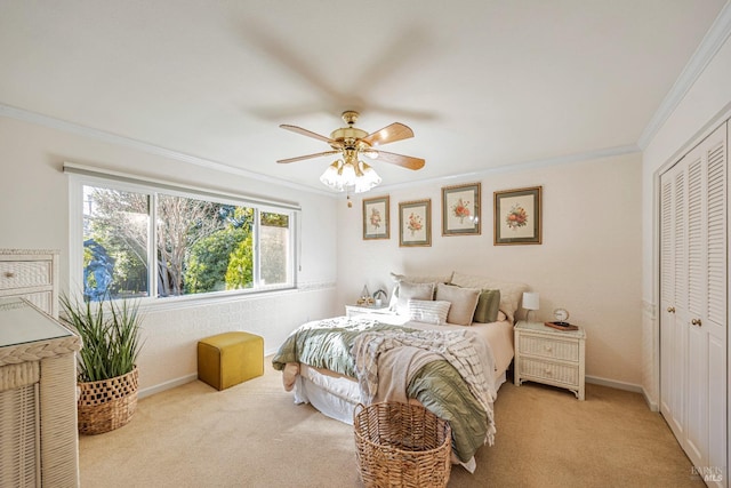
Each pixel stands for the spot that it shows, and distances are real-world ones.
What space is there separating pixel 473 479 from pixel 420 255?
2.87 m

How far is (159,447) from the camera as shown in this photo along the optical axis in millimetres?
2207

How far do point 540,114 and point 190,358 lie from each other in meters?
4.03

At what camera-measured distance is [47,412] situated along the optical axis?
0.58m

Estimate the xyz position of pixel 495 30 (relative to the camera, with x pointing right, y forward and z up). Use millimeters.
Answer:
(619, 1480, 1020)

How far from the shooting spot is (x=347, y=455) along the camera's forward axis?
2115mm

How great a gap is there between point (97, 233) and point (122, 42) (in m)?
1.97

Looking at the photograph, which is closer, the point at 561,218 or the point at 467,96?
the point at 467,96

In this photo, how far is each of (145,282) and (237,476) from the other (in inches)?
83.9

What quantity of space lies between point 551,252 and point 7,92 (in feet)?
15.7

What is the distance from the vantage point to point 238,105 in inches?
87.5

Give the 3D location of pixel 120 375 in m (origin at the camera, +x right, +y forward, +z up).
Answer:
(-1.97, 2.50, -1.06)

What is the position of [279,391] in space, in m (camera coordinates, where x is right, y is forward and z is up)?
(-0.87, 3.12, -1.48)

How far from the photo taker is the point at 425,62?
1.72 metres

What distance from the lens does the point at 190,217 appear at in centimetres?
352

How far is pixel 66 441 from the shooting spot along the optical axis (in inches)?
24.3

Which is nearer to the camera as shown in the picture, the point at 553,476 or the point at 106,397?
the point at 553,476

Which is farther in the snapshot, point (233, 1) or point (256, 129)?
point (256, 129)

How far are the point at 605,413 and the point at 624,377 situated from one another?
70 centimetres

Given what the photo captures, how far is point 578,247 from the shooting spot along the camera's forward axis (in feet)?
10.9

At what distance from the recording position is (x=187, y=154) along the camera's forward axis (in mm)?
3273

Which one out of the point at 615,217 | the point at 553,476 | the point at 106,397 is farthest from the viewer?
the point at 615,217

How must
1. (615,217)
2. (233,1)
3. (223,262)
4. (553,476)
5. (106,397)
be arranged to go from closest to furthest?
(233,1)
(553,476)
(106,397)
(615,217)
(223,262)
